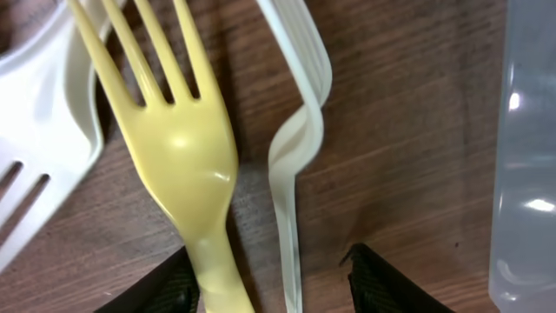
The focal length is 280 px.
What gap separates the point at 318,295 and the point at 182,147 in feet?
0.285

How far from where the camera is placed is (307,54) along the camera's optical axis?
0.062 m

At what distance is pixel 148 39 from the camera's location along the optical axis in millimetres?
61

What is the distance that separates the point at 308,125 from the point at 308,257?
0.058 meters

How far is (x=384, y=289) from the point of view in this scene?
0.220ft

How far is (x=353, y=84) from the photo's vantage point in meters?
0.072

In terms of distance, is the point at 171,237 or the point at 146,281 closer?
the point at 146,281

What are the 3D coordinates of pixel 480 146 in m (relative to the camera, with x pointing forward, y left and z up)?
(0.085, -0.062, 0.003)

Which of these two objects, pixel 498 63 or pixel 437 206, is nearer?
pixel 498 63

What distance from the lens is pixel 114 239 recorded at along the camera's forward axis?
93mm

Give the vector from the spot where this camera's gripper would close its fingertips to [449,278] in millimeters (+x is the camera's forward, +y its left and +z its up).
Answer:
(22, -74, -18)

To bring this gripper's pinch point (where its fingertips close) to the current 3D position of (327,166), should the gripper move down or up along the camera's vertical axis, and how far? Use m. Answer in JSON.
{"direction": "up", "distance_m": 0.031}

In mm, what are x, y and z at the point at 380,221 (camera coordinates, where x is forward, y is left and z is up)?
(97, -36, -22)

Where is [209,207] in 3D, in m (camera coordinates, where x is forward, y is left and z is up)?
(0.077, 0.018, -0.014)

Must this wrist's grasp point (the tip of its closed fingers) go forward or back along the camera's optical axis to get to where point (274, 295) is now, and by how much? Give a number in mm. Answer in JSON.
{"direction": "forward", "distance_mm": 19}

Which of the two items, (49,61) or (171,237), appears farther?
(171,237)

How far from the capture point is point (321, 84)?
6.6 centimetres

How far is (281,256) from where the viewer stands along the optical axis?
0.327ft

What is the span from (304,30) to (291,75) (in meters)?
0.012

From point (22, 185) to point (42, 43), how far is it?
4.3 cm

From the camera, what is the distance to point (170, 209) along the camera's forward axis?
0.249ft

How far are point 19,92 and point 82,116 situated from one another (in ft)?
0.045

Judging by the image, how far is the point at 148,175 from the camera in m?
0.071

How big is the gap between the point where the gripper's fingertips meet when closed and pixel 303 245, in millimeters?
12
